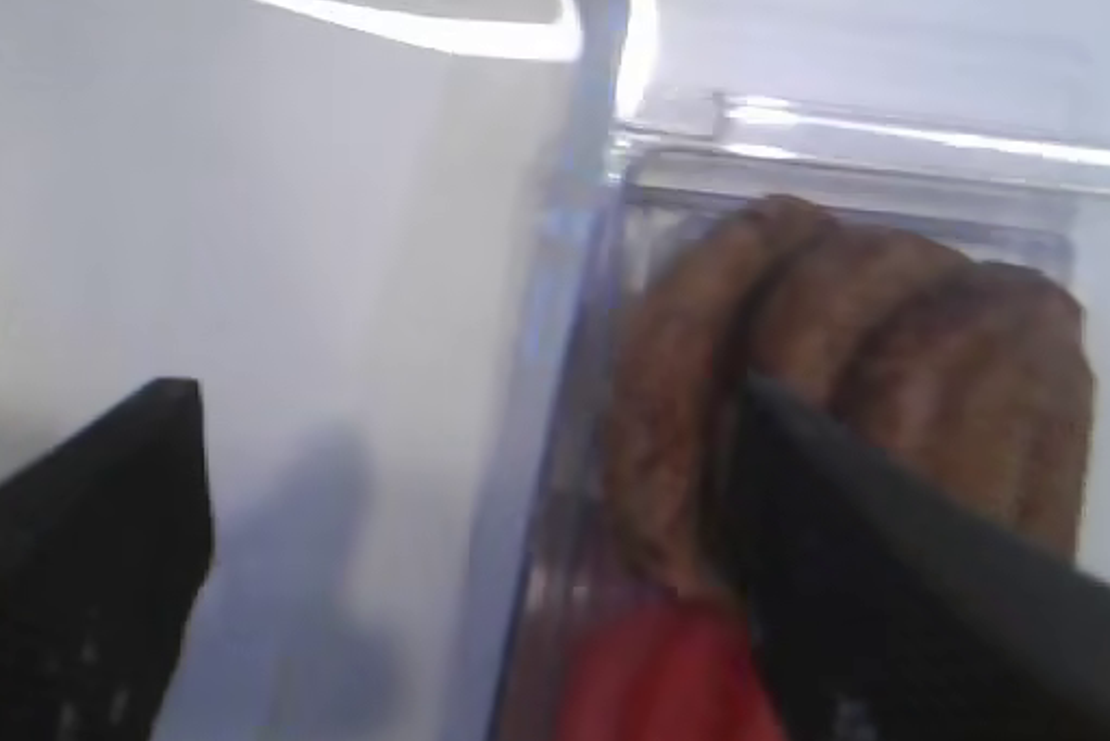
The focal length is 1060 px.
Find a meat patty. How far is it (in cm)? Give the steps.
Pixel: (678, 372)
Edge pixels: (632, 560), (754, 202)
Span in pixels = sqrt((754 - 632)**2 + (560 - 202)**2) = 378 px
True span ~ 7.8 cm
Depth = focal length * true span / span in pixels = 1060 * 7.8 / 378 = 21.9 cm
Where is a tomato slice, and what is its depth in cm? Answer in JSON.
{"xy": [615, 652], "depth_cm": 22.5}
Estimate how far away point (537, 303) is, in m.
0.258
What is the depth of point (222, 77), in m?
0.253
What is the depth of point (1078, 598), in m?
0.073
